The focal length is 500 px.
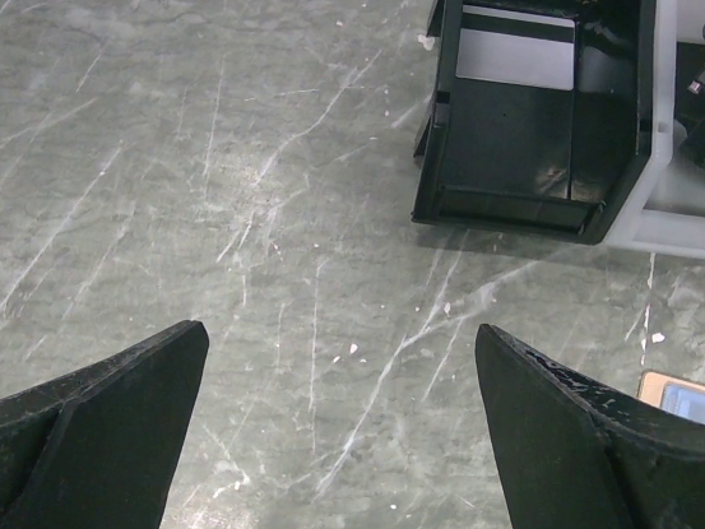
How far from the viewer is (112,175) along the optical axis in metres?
0.336

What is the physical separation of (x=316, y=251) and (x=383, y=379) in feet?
0.308

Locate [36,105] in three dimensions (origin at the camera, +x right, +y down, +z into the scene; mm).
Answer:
(-215, -108, 342)

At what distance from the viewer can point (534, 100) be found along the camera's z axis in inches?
13.68

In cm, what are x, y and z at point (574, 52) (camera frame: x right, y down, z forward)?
(15.8, -15.0, 35.3)

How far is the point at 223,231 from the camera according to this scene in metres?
0.333

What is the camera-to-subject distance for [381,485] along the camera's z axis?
31.2 centimetres

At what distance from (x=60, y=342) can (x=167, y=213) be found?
0.350 feet

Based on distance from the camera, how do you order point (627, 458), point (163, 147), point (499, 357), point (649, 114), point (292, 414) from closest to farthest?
point (627, 458) → point (499, 357) → point (649, 114) → point (292, 414) → point (163, 147)

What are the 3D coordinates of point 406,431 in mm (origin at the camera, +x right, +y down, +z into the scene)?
(34, 107, 317)

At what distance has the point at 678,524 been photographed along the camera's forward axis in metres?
0.062

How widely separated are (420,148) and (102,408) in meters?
0.277

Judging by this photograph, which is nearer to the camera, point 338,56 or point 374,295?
point 374,295

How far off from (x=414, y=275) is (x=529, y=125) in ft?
0.435

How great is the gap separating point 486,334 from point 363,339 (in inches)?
7.21

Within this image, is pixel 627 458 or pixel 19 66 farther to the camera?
pixel 19 66

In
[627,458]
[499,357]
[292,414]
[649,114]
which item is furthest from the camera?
[292,414]

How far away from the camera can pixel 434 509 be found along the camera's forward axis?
310 mm

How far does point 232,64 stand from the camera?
35.0 centimetres

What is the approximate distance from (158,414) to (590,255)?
0.303m

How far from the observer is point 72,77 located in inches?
13.60

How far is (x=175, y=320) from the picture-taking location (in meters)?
0.322
